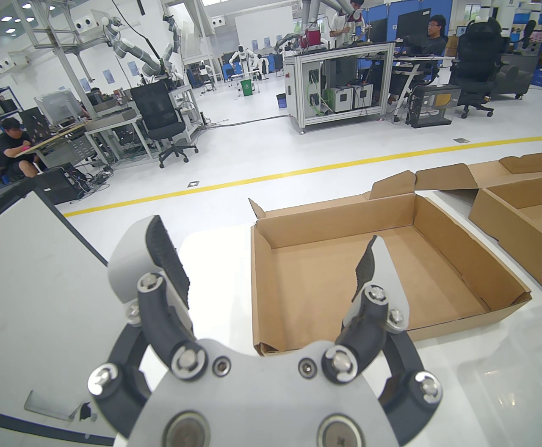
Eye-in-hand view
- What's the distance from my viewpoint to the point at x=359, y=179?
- 1.82 m.
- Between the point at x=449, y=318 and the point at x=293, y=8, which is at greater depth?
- The point at x=293, y=8.
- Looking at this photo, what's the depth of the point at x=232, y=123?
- 3.83 m.
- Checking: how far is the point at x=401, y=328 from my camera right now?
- 0.08 m.
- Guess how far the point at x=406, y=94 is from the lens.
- 2.65 m.
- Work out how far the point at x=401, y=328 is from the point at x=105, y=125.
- 4.04 m.
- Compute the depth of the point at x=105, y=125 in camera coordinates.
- 2.91 m.
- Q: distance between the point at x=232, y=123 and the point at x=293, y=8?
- 3.76 m.
